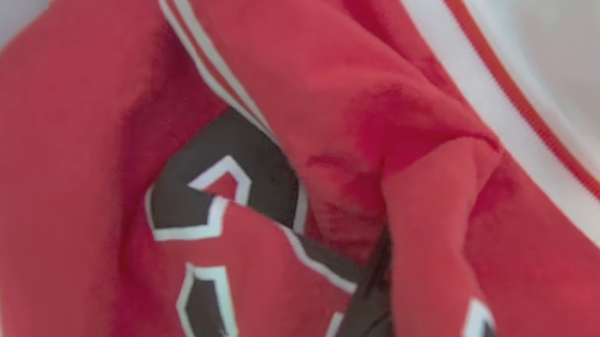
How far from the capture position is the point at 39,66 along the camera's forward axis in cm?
10.4

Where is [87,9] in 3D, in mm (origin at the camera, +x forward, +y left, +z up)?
(107, 43, 33)

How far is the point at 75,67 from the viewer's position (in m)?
0.10

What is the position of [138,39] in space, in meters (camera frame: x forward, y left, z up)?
(0.105, 0.033, 0.027)

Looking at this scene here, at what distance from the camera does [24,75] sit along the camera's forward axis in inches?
4.11

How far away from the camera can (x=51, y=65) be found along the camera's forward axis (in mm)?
104

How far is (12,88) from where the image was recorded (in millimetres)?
104

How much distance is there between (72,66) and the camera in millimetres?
103

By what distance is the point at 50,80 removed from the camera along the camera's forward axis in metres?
0.10

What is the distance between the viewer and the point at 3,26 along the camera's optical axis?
110 millimetres

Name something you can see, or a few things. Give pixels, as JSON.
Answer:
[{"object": "clothing", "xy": [70, 214]}]
